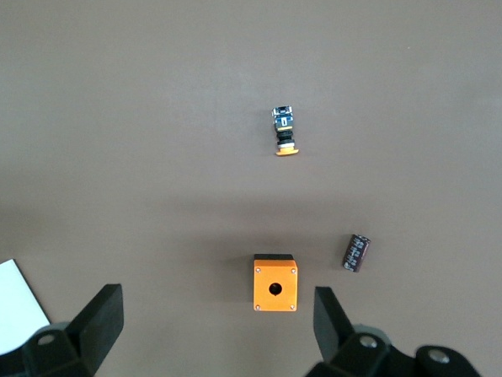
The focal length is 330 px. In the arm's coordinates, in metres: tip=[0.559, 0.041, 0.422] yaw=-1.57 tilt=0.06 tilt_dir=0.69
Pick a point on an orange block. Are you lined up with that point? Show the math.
Orange block: at (275, 271)
Where the gripper would land: (243, 191)
Offset right in the image ≈ 0.054 m
Offset up in the image ≈ -0.126 m
Image right, in the arm's axes = (cos(yaw), sin(yaw)) = (cos(-1.57), sin(-1.57)) = (0.001, -1.000)
Image up, in the arm's axes = (-sin(yaw), cos(yaw)) = (1.000, 0.001)
Move = offset right * image right + offset up * image up = 0.054 * (0.001, -1.000) + (-0.126) * (1.000, 0.001) = (-0.126, -0.054) m
Goal = tip + move = (0.559, 0.041) + (-0.126, -0.054) = (0.433, -0.013) m
Length of the move = sqrt((-0.126)^2 + (-0.054)^2) = 0.137 m
Lined up (within 0.02 m)? 0.137 >= 0.02, so no
